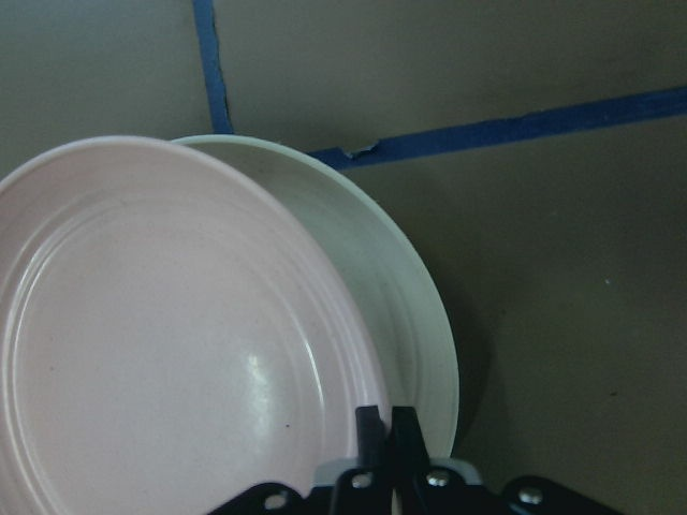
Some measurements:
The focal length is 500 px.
**Question:** Could you estimate how far the spot at column 97, row 251 is from the camera?
A) 5.3 inches
B) 3.5 inches
C) 2.4 inches
D) 7.8 inches
**Answer:** D)

**Question:** Not the pixel distance, the real one: how far is the spot at column 106, row 410 from the spot at column 312, row 300?
A) 17.9 inches
B) 10.7 inches
C) 6.4 inches
D) 3.8 inches
**Answer:** D)

**Question:** what is distance of the spot at column 660, row 280 to the camera
A) 7.4 inches
B) 12.1 inches
**Answer:** A)

**Question:** Estimate depth: the spot at column 476, row 276.
A) 8.1 inches
B) 11.5 inches
**Answer:** A)

**Question:** Please tell me the depth of the spot at column 106, row 410 as seen from the camera.
A) 3.4 inches
B) 2.2 inches
C) 5.1 inches
D) 7.9 inches
**Answer:** D)

**Question:** What distance is the spot at column 471, row 151 from the camera at?
A) 7.8 inches
B) 14.5 inches
**Answer:** A)

**Question:** Estimate, in the real 3D scene, the distance from the spot at column 471, row 151 to the spot at column 97, row 251.
A) 6.1 inches
B) 3.3 inches
**Answer:** A)

**Question:** Measure how far the spot at column 476, row 276 and the spot at column 660, row 280 are from each other.
A) 4.9 inches
B) 0.8 inches
C) 2.7 inches
D) 1.4 inches
**Answer:** C)

